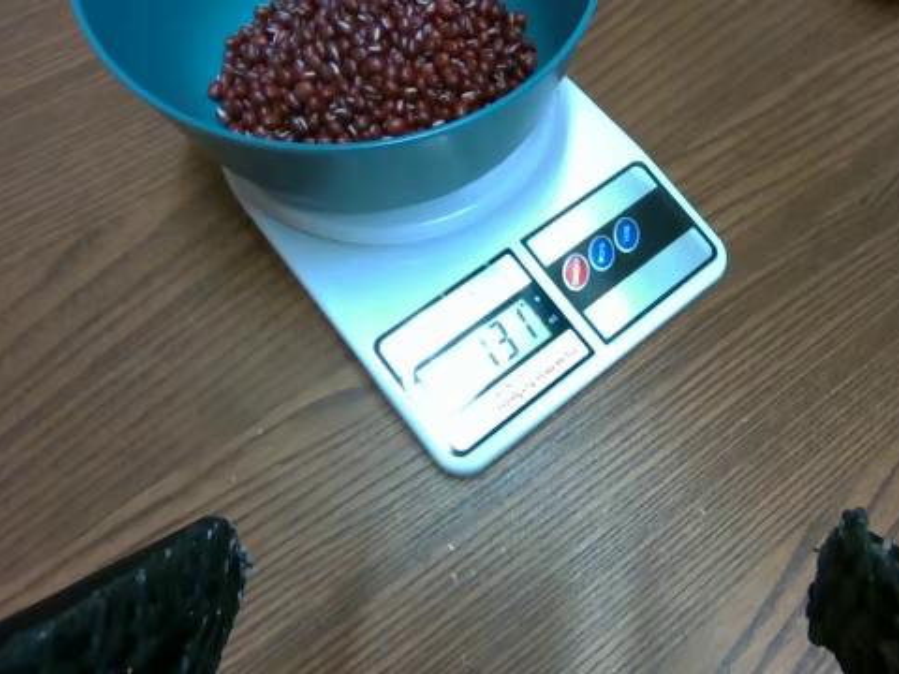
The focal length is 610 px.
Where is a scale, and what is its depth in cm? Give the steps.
Location: (493, 289)
Endpoints: (340, 332), (614, 123)
Size in the image = sqrt((614 - 340)**2 + (332 - 123)**2) = 345 px
Actual size ~ 15.0 cm
Distance = focal length * actual size / size in the image = 610 * 15.0 / 345 = 26.5 cm
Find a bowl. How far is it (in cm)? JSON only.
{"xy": [156, 38], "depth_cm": 20.8}
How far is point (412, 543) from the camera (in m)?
0.226
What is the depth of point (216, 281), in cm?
25.7
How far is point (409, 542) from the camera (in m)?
0.226
